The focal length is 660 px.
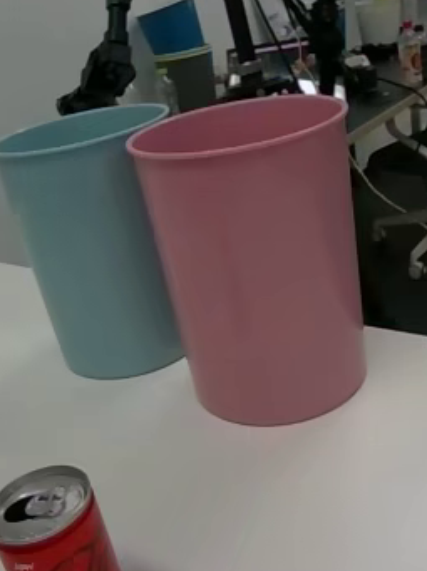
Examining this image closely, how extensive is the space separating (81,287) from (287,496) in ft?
0.839

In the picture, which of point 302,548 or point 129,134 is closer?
point 302,548

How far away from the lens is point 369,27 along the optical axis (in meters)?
2.827

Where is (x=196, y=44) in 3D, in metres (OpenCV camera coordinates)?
(-0.054, -0.790, 2.141)

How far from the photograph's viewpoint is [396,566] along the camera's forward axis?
37.6 centimetres

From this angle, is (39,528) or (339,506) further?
(339,506)

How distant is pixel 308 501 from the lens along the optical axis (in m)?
0.435

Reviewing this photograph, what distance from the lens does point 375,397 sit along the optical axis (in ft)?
1.706

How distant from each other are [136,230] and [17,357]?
225 mm

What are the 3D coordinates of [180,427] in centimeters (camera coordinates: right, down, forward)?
(-2.7, 11.5, 53.4)

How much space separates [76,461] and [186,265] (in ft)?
0.598

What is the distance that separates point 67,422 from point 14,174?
0.702ft

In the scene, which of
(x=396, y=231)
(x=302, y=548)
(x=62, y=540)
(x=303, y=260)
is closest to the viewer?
(x=62, y=540)

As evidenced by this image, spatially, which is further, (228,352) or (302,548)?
(228,352)

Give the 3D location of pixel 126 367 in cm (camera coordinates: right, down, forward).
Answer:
(-8.0, 7.5, 61.2)

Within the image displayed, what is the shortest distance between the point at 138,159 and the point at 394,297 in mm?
2030

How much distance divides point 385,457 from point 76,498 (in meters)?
0.229

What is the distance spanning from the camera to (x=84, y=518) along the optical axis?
32.0 cm

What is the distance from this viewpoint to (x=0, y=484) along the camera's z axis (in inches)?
20.07

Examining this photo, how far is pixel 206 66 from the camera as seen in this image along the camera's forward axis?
213.8 centimetres

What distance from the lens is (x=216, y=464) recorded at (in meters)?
0.485

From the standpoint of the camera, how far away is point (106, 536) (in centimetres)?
34.1

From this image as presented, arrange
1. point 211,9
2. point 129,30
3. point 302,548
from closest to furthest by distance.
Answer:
point 302,548
point 129,30
point 211,9
